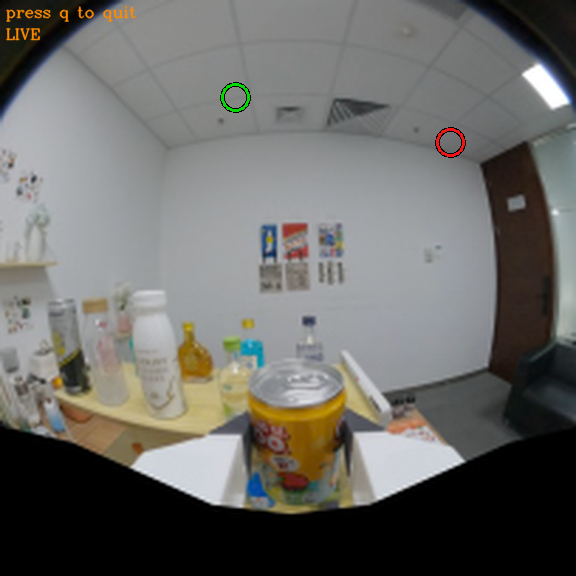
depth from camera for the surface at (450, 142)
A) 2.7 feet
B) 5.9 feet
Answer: B
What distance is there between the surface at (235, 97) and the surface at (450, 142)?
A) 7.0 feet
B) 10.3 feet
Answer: A
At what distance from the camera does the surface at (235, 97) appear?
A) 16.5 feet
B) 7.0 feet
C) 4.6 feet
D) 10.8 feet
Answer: C
